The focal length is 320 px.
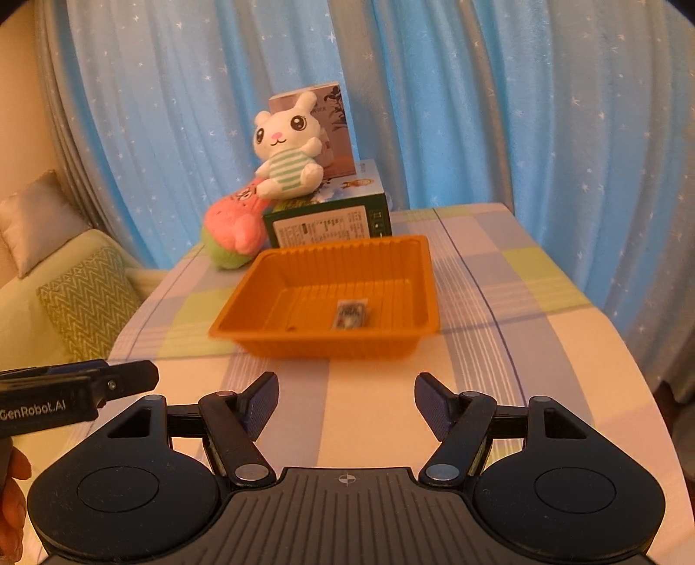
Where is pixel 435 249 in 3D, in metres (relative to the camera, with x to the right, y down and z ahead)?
(0.158, -0.090, 0.556)

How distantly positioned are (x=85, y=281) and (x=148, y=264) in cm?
39.4

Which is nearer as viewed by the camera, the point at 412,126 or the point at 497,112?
the point at 497,112

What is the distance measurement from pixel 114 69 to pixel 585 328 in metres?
1.505

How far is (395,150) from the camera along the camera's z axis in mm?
667

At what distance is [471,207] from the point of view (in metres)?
0.674

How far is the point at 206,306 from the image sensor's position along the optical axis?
1.795 ft

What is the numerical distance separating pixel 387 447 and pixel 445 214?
52.5 cm

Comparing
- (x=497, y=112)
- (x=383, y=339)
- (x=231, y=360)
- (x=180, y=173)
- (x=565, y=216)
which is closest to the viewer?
(x=383, y=339)

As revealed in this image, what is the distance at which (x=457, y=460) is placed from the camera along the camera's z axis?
0.200ft

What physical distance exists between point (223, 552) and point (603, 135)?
33.13 inches

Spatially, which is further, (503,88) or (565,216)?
(565,216)

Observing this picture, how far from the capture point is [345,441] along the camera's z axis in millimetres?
307

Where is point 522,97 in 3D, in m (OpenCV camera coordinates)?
(0.391, -0.451, 0.541)

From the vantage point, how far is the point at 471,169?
70.5 centimetres

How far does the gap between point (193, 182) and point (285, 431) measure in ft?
3.125

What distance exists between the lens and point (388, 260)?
48.6cm

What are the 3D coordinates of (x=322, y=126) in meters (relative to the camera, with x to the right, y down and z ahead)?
(-0.044, -0.316, 0.532)

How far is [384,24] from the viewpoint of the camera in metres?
0.507

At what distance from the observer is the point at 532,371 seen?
321mm

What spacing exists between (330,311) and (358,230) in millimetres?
139

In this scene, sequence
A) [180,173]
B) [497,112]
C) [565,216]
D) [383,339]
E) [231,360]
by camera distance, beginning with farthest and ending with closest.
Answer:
[180,173] > [565,216] > [497,112] > [231,360] > [383,339]

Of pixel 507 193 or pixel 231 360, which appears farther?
pixel 507 193
